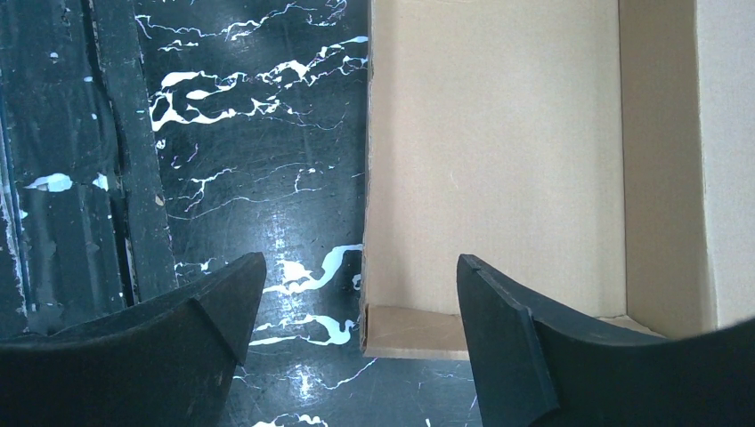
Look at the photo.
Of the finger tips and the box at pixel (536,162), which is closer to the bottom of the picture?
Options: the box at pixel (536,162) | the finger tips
the finger tips
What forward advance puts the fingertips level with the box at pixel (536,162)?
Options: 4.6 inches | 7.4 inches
4.6 inches
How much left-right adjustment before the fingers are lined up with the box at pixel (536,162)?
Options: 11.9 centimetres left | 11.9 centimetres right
11.9 centimetres right
